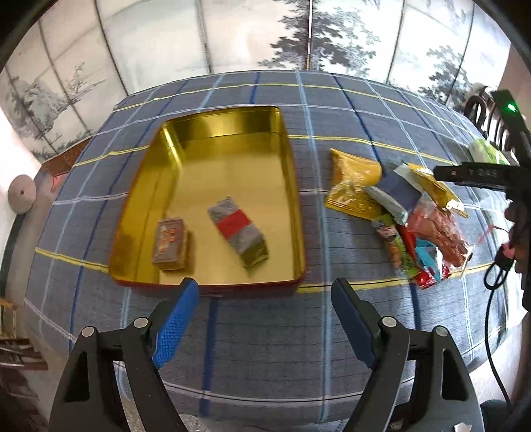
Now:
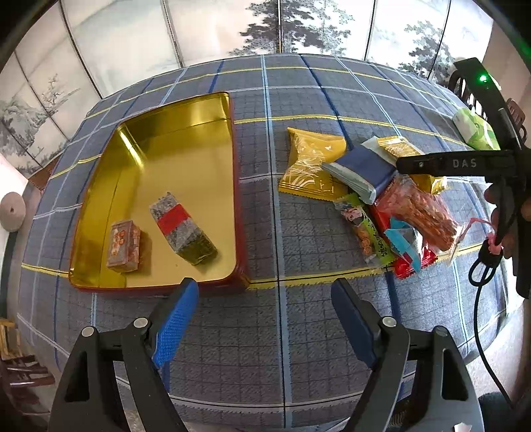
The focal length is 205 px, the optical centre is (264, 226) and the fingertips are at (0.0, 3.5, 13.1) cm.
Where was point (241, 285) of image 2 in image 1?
[295, 288]
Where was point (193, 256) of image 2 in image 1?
[249, 259]
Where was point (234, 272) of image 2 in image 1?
[303, 274]
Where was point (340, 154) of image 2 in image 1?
[376, 178]
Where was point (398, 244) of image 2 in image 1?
[424, 259]
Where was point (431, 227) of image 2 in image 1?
[448, 246]
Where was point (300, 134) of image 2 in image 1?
[343, 156]
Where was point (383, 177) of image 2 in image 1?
[411, 202]
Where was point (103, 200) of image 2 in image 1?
[143, 195]
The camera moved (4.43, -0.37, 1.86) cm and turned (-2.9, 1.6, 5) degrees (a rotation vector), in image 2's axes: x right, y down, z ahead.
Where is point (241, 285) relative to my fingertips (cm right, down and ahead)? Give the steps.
Same point in image 1: (295, 288)
Lens distortion: small
With the camera's turn undone = (295, 288) rotated by (2.9, -1.6, -5) degrees = (294, 274)
Parallax in x = 294 - 241 = 53 px
Pixels from centre = 294 - 264 = 30 px
Depth = (focal length · move right - pixels from centre · move ahead) / parallax = (205 · 4.43 - 30 · 1.86) / 53 = (908.15 - 55.8) / 53 = 852.35 / 53 = 16.1 cm
Right of the camera ≈ -1.9 cm
Down from the camera ≈ 4.8 cm
Offset = (right, down, depth) - fingertips = (-1.9, 4.8, 16.1) - (0.0, 3.5, 13.1) = (-1.9, 1.3, 3.0) cm
If I closed now, would that point be between the fingertips? no
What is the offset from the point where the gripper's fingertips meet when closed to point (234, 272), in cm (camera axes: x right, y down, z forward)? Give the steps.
Same point in image 1: (303, 274)
Lens distortion: small
With the camera's turn undone = (303, 274) rotated by (2.9, -1.6, -5) degrees = (300, 260)
Parallax in x = 300 - 234 = 66 px
Pixels from centre = 300 - 264 = 36 px
Depth = (focal length · move right - pixels from centre · move ahead) / parallax = (205 · 4.43 - 36 · 1.86) / 66 = (908.15 - 66.96) / 66 = 841.19 / 66 = 12.7 cm
Right of the camera = (x - centre x) · depth / focal length = (234 - 264) · 12.7 / 205 = -1.9 cm
Down from the camera = (y - centre y) · depth / focal length = (272 - 226) · 12.7 / 205 = 2.8 cm
Offset = (right, down, depth) - fingertips = (-1.9, 2.8, 12.7) - (0.0, 3.5, 13.1) = (-1.9, -0.7, -0.4) cm
If I closed now, would that point be between the fingertips? yes
